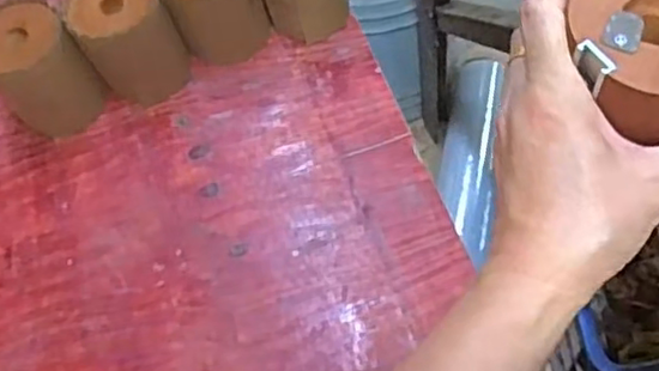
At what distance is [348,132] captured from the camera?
0.689 m

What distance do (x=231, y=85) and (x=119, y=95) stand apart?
102mm

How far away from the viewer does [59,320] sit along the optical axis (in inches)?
25.51

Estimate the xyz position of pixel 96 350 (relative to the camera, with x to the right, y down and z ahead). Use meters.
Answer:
(-0.185, 0.130, 0.636)

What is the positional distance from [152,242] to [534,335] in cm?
42.9

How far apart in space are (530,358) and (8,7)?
1.757 ft

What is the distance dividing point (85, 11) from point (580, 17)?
0.457 m

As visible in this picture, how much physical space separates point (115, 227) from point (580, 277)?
467mm

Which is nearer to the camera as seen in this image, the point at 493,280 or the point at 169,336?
the point at 493,280

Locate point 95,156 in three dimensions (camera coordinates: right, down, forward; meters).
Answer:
(-0.211, -0.029, 0.703)

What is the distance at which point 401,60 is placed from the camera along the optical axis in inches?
43.02

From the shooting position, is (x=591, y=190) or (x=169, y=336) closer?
(x=591, y=190)

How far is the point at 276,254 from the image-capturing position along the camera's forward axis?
65.4 centimetres

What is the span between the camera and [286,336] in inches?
24.71

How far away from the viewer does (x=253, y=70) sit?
0.723m

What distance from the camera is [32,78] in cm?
62.0

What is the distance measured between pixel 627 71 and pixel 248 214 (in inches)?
16.51

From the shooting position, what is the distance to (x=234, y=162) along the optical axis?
0.689 meters

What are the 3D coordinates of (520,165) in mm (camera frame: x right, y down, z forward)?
(85, -9, 332)

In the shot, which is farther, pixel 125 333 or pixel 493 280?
pixel 125 333

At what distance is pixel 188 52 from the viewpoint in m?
0.713
